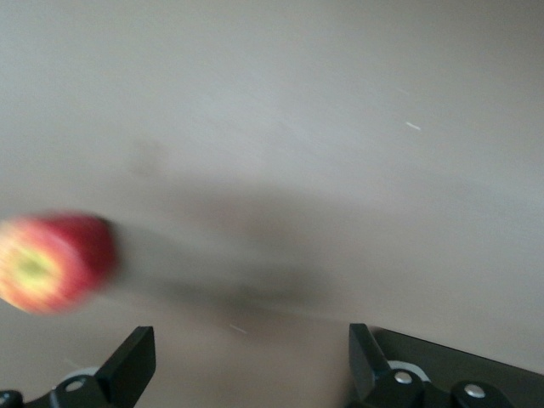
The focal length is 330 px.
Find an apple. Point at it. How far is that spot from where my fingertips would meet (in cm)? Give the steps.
Where the fingertips would meet: pixel (253, 332), depth ≈ 16.4 cm
Apple: pixel (59, 255), depth ≈ 21.1 cm
Forward = object depth - fingertip depth = 21.1 - 16.4 = 4.7 cm
Right of the fingertips ≈ -12.9 cm
Down from the fingertips ≈ -3.1 cm
Total distance = √(forward² + right² + down²) = √(4.7² + (-12.9)² + (-3.1)²) = 14.1 cm
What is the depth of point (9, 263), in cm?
21.0
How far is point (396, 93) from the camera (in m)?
0.26
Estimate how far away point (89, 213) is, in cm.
26.4
